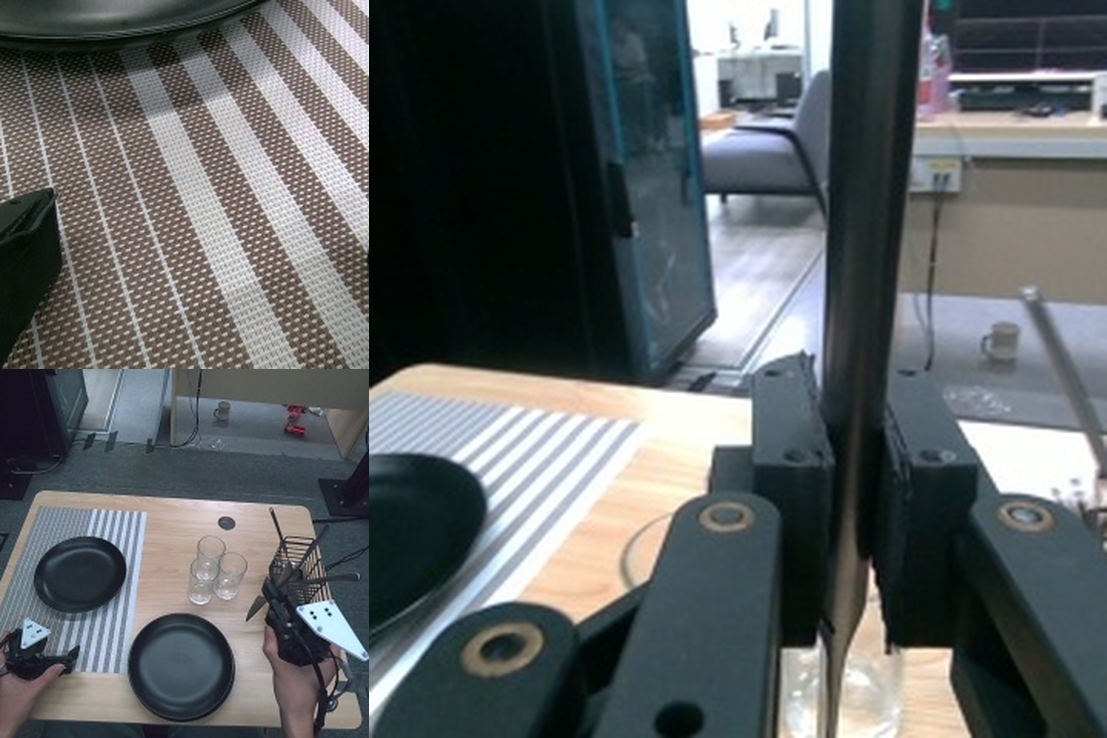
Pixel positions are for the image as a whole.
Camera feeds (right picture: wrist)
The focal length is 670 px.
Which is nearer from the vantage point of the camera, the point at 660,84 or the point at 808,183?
the point at 660,84

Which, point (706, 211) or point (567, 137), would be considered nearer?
point (567, 137)

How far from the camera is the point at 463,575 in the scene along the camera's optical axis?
1.475 feet

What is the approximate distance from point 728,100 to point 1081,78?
141.06 inches

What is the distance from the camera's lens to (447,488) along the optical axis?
0.504m

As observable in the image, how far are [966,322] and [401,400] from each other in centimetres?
200.0

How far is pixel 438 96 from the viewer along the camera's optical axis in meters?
1.453

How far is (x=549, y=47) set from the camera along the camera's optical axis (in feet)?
4.400

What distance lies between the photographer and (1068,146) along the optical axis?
4.653ft

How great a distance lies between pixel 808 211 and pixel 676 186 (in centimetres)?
196.3

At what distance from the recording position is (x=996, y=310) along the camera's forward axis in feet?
7.759

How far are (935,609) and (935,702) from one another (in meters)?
0.305

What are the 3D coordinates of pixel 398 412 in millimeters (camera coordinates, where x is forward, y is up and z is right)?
(656, -41, -321)

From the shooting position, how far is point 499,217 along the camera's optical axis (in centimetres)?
155.1

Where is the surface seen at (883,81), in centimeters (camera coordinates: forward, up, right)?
(5.8, 2.5, 1.3)

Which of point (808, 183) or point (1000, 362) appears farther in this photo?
point (808, 183)

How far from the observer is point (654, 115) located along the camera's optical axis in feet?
5.922
